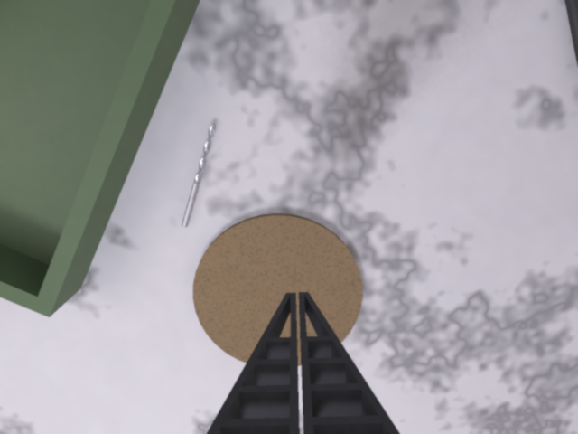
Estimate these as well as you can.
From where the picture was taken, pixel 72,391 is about 214 mm away.
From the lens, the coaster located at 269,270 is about 191 mm away.
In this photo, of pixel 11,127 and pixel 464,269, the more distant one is pixel 464,269.
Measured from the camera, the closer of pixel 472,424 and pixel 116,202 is pixel 116,202.
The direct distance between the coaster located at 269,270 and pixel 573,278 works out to 162 mm.
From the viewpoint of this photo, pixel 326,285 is 194 mm away.
